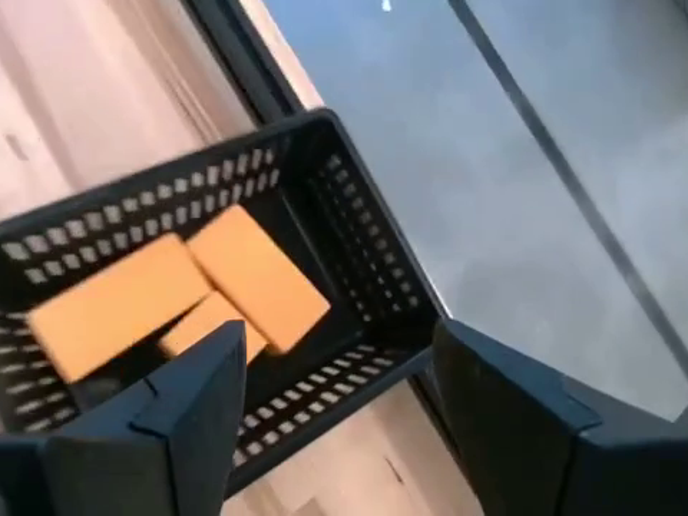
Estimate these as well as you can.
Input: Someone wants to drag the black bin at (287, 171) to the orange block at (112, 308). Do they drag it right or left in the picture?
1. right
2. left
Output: 2
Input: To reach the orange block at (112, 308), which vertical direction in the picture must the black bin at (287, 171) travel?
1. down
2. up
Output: 1
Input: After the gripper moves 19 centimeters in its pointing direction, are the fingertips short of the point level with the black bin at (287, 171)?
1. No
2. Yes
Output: 1
